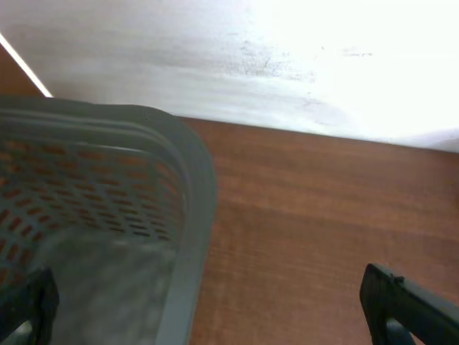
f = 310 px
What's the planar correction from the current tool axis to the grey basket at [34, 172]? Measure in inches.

left 7.1, then down 2.6

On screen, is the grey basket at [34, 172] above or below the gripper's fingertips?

above

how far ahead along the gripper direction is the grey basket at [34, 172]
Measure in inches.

8.4

